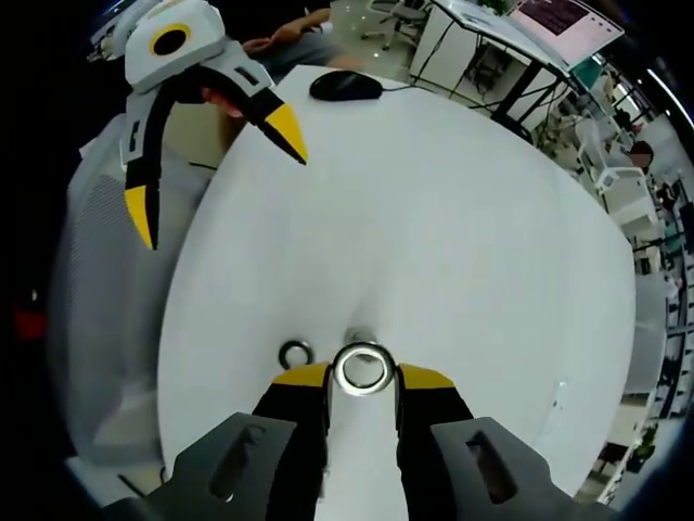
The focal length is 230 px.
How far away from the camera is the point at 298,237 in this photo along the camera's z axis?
233 mm

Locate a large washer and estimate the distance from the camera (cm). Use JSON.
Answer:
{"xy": [363, 370], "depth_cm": 21.2}

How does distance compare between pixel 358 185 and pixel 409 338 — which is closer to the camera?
pixel 409 338

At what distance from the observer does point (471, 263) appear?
0.247 m

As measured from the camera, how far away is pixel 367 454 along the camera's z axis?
191 millimetres

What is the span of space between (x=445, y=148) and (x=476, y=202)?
0.298 feet

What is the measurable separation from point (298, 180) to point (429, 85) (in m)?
1.713

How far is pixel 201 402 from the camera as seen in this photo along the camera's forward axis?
0.600 feet

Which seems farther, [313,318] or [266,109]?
[313,318]

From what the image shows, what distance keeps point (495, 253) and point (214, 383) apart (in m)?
0.365

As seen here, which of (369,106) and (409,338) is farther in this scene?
(369,106)

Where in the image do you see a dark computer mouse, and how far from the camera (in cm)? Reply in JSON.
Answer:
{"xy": [345, 84], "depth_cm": 25.9}

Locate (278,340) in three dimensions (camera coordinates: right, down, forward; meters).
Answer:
(-0.076, 0.074, 0.210)

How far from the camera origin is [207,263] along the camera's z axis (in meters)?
0.216

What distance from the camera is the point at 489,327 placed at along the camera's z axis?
0.234 metres

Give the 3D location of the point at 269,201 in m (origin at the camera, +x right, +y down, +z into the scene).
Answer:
(-0.095, -0.071, 0.237)

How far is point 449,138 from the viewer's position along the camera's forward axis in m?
0.286

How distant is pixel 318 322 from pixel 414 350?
4.02 inches

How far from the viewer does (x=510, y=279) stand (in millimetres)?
249
